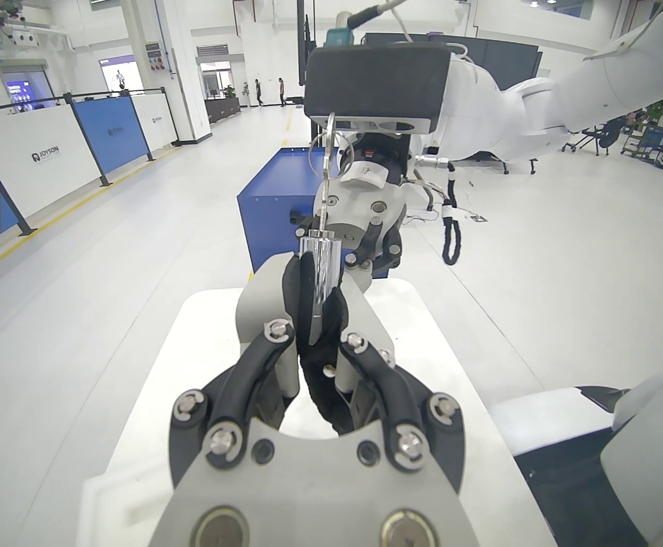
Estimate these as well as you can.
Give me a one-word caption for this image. Robotics
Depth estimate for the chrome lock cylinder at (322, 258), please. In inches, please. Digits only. 4.4
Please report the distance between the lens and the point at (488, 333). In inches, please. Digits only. 52.2
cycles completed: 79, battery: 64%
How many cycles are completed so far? 79 cycles have been completed.
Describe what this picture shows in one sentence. A wrist-camera view of a grey and black robot gripper clasping a shiny metal object over a white table, with another gripper facing it and a blue cabinet behind in a bright, white-floored hall.
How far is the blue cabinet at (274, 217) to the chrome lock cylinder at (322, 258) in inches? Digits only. 22.3
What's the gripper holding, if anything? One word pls Lock
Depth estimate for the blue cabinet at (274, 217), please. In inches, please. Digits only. 25.4
